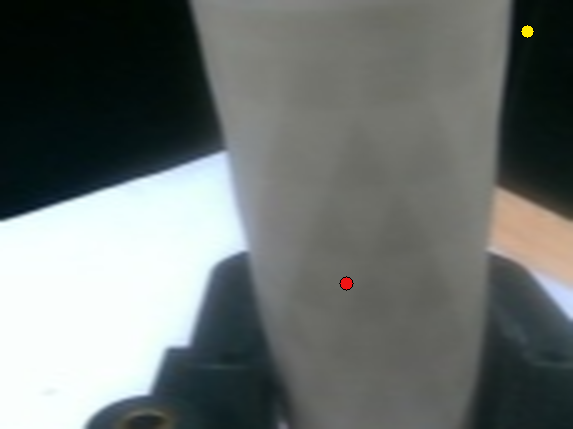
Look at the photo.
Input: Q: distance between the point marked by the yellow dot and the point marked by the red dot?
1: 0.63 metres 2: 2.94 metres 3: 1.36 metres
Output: 3
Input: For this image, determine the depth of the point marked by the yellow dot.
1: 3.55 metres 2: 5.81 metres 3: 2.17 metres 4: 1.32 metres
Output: 4
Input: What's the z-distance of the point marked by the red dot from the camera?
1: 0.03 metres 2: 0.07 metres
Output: 2
